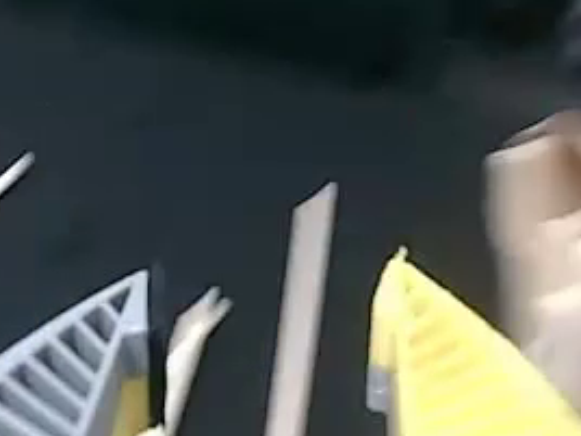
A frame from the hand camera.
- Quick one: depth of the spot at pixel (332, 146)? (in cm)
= 47.0
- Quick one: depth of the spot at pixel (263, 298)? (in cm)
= 40.0
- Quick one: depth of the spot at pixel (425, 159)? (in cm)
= 47.5
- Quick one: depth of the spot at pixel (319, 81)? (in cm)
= 50.2
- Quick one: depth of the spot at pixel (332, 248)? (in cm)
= 42.5
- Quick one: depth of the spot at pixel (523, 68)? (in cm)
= 165.2
